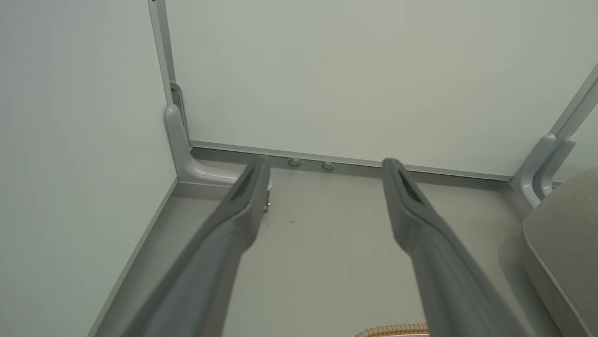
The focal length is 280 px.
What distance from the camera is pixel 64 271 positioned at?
0.333 m

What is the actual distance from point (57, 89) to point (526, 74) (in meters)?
0.837

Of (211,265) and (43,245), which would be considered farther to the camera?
(43,245)

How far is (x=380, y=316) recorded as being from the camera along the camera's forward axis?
1.749ft

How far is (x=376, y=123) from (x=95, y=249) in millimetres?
596

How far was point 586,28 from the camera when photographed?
0.508 meters

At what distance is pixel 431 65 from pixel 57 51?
24.59 inches

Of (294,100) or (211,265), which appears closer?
(211,265)

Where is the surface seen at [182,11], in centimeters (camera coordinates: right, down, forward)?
(-22.8, -30.6, 53.1)

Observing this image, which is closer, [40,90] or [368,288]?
[40,90]

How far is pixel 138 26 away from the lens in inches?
15.79

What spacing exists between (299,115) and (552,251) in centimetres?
59.1

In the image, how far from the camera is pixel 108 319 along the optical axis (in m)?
0.489

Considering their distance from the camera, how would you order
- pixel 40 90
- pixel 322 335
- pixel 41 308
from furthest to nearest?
pixel 322 335, pixel 41 308, pixel 40 90

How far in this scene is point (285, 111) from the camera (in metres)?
0.668

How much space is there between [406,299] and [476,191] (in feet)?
1.536

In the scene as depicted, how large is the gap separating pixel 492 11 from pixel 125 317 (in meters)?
0.890

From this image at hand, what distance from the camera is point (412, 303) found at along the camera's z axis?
557mm

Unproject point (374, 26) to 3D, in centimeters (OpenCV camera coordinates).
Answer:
(15.2, -28.8, 53.4)

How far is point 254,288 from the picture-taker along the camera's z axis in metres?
0.554

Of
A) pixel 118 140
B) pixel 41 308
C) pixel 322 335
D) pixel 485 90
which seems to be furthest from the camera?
pixel 485 90

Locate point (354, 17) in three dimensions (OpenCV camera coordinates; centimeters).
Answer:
(11.0, -30.0, 52.6)

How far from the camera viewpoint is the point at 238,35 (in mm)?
556
